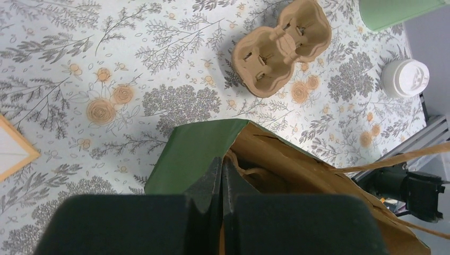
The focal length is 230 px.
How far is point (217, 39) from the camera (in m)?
0.404
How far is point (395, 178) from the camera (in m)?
0.504
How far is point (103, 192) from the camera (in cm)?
34.5
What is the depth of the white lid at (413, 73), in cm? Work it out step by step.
Real span ≈ 7.8 cm
Edge pixels: (406, 94), (418, 61)
Span in pixels = √((418 − 406)² + (94 − 61)²) = 35 px
Depth = focal length × real span ÷ span in pixels = 230 × 7.8 ÷ 35 = 51.3 cm
